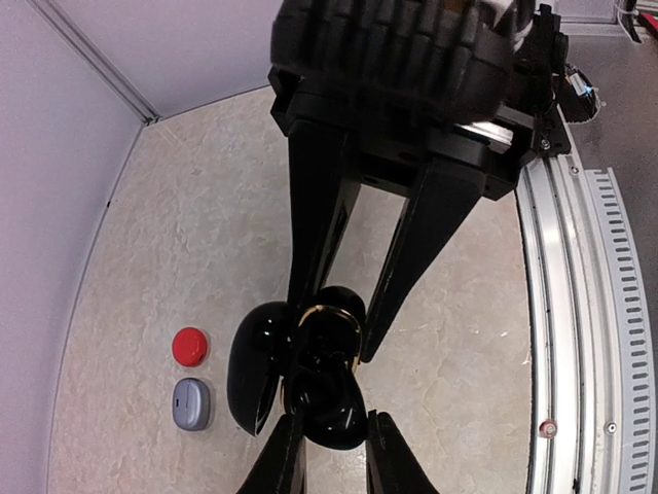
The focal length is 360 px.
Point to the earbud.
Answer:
[329,396]

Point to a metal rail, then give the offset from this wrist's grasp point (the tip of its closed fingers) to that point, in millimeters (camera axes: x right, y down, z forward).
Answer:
(576, 309), offset (236, 9, 198)

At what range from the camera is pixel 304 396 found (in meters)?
0.098

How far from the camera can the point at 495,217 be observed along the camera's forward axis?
36.3cm

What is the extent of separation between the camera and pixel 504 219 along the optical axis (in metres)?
0.358

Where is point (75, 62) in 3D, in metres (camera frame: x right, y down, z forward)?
(-0.538, -0.391, 0.565)

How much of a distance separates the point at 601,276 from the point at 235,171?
19.74 inches

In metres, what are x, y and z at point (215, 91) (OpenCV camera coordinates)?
(-0.252, -0.343, 0.722)

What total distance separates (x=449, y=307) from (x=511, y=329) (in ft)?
0.215

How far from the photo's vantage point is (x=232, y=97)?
0.634 meters

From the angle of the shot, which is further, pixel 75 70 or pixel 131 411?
pixel 75 70

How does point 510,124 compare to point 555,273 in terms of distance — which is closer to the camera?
point 510,124

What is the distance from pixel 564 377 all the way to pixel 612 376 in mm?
50

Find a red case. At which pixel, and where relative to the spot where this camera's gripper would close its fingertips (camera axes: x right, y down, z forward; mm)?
[190,347], offset (-169, 69, 311)

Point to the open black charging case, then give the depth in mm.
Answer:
(344, 309), 115 mm

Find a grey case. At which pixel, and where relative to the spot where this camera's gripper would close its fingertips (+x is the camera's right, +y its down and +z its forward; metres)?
(191, 403), offset (-0.156, 0.124, 0.267)

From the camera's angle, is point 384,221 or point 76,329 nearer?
point 384,221

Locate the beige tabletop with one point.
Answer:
[185,237]

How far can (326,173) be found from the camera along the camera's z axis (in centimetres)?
11.6

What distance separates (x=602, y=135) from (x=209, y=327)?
0.551m

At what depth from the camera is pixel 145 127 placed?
0.721 meters

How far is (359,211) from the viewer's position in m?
0.426

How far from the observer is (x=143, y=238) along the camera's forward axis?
0.549m
